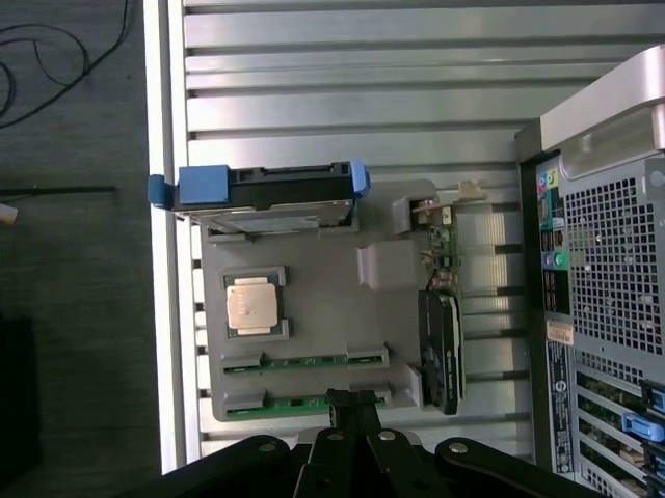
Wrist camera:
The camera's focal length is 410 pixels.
(1) Let me know the depth of the ram located at x=290, y=402. Answer in meters. Leave out the unit.
Solution: 0.359
(2) Next: the spot at x=106, y=284 or the grey holder located at x=321, y=275, which is closer to the camera?
Solution: grey holder located at x=321, y=275
(3) I'd like to know the distance between the spot at x=432, y=404 and the grey holder located at x=321, y=275. Answer in meters. Leave out the unit.
Solution: 0.143
(4) distance camera the spot at x=210, y=265
Answer in meters. Leave out the unit.
Solution: 0.371
(5) I'd like the distance from the camera to the spot at x=233, y=268. Answer in meters. Leave out the unit.
Solution: 0.368
(6) Please estimate how far the spot at x=316, y=92 lies from the ram located at x=290, y=402. Answer in meters. Leave out the unit.
Solution: 0.285
(7) What's the camera's distance to the spot at x=432, y=404 in meters? Leave out the unit.
Solution: 0.329
(8) Estimate the distance from the camera to the spot at x=425, y=94. Answer in meters. Leave out the unit.
Solution: 0.388
